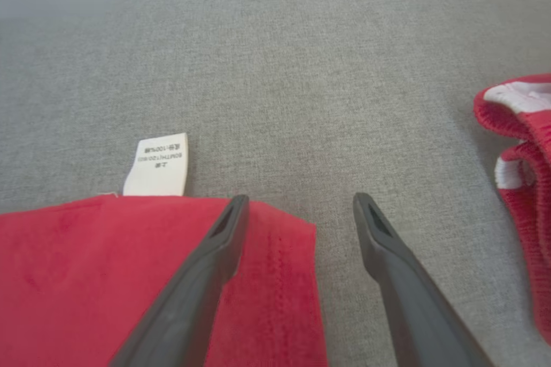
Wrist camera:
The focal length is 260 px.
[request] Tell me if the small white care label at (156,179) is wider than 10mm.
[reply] yes
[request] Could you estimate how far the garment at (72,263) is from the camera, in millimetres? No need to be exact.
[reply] 116mm
